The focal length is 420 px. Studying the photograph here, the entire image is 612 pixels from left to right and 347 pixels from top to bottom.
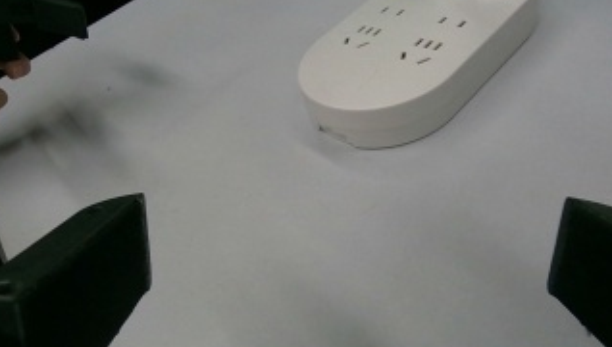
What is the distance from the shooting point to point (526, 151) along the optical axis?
207 millimetres

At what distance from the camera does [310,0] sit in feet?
1.273

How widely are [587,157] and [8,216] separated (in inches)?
14.52

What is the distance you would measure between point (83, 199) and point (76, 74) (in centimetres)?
21.2

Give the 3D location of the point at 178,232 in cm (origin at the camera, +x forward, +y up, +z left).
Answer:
(24.3, -3.4, 7.4)

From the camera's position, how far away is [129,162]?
0.998 feet

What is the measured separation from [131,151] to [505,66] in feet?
0.862

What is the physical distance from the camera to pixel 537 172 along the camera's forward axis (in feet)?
0.646

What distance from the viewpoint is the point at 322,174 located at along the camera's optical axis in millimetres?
239

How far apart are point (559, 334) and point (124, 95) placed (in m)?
0.365

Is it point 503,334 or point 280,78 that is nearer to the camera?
point 503,334

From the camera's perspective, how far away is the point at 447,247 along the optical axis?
0.186 m

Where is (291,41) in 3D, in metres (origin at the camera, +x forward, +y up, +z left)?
(0.350, 0.110, 0.012)

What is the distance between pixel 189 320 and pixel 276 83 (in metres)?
0.182

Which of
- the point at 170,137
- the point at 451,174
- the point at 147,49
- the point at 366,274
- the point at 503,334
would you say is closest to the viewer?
the point at 503,334

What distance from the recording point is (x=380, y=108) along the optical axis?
0.705ft

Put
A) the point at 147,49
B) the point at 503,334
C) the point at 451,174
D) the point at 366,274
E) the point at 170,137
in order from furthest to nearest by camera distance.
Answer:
the point at 147,49, the point at 170,137, the point at 451,174, the point at 366,274, the point at 503,334

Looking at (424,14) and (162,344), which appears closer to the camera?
(162,344)

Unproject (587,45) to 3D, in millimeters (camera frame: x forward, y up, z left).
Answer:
(244, 75, -165)

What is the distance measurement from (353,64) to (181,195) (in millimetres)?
132

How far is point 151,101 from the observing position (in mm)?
354

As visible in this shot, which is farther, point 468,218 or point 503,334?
point 468,218

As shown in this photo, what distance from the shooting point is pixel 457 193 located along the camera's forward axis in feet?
0.667
